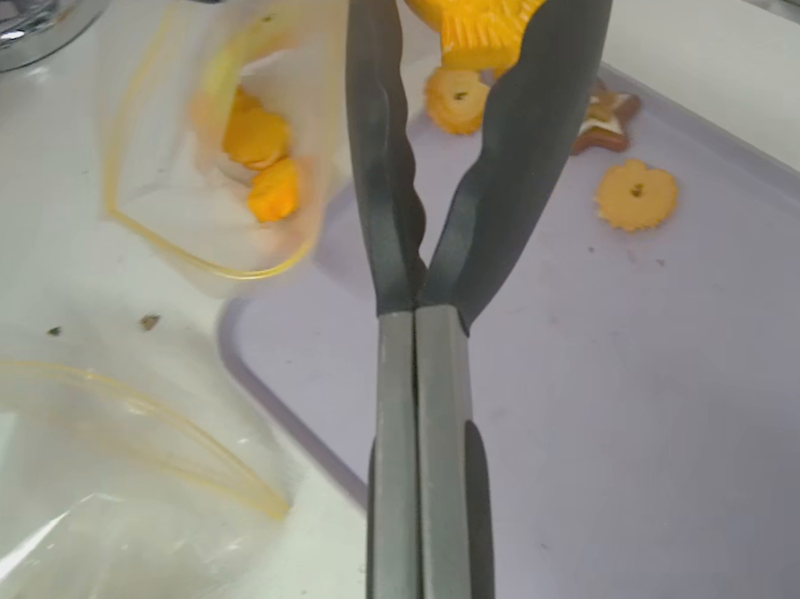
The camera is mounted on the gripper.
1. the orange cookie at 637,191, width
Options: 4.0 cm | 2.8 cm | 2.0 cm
4.0 cm
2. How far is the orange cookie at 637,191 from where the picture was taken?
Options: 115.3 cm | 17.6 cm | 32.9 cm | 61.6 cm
32.9 cm
